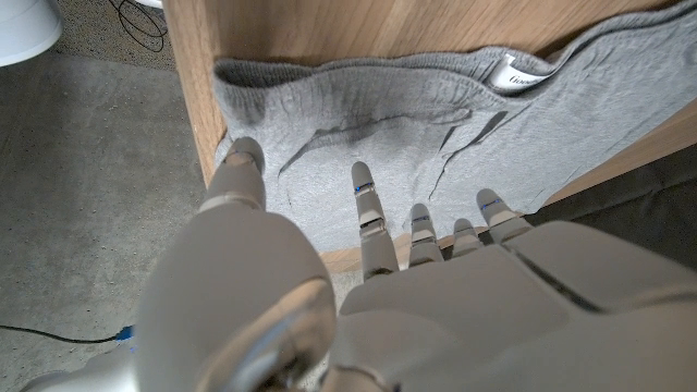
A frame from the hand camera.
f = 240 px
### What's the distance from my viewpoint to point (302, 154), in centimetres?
21.5 centimetres.

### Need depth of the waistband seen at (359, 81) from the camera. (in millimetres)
164 millimetres.

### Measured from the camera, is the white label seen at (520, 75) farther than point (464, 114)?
No.

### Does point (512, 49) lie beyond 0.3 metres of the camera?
No.

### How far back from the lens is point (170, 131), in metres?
1.117 metres.

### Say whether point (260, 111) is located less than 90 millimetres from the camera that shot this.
No.

